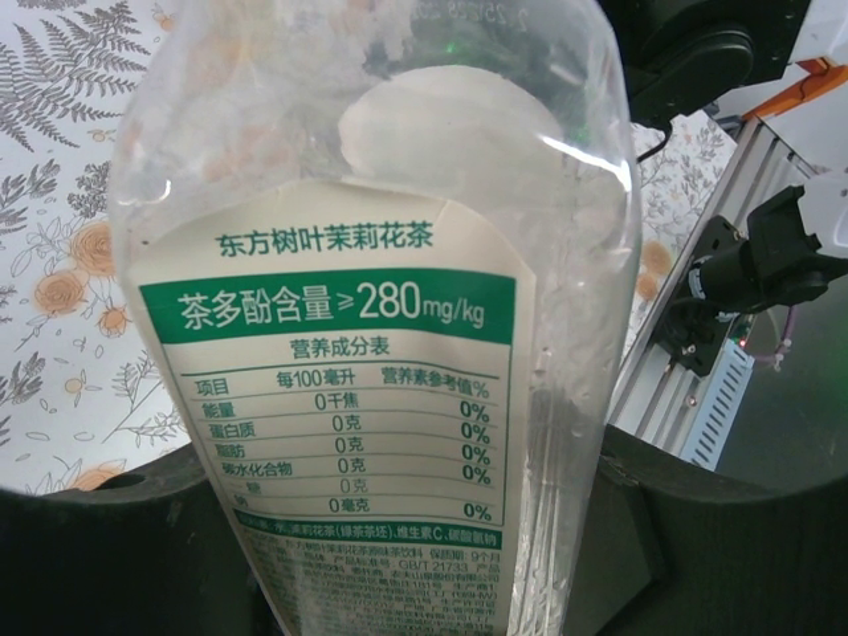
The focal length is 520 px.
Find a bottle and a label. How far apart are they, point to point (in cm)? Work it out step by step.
Bottle: at (375, 199), depth ≈ 5.5 cm
Label: at (339, 327), depth ≈ 6.0 cm
Difference in the image plane ≈ 1.4 cm
Depth difference = 6.0 − 5.5 = 0.5 cm
Distance = √(difference in the image plane² + depth difference²) = √(1.4² + 0.5²) = 1.5 cm
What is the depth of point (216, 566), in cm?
7.0
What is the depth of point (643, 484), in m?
0.070
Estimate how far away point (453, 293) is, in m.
0.058
